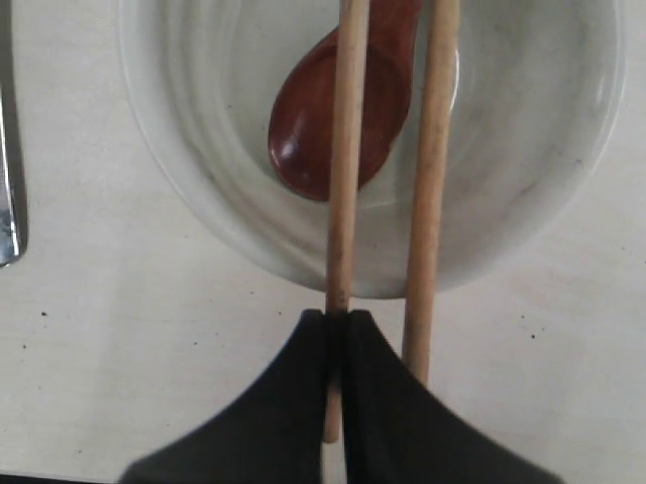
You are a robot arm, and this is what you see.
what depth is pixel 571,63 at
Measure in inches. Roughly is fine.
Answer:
6
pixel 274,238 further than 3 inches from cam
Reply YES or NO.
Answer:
YES.
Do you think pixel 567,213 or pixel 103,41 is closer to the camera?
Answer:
pixel 103,41
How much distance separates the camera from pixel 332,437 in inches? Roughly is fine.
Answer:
5
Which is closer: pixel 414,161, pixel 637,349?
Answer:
pixel 414,161
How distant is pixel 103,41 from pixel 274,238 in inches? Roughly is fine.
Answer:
4
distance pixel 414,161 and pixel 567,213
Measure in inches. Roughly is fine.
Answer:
3
